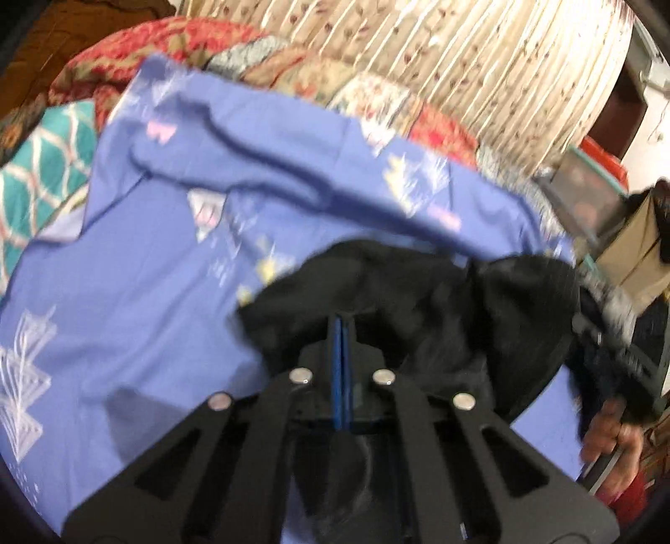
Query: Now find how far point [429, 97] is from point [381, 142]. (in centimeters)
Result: 82.8 cm.
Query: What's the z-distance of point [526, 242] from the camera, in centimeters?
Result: 57.2 cm.
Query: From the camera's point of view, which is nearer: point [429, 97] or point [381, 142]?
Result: Point [381, 142].
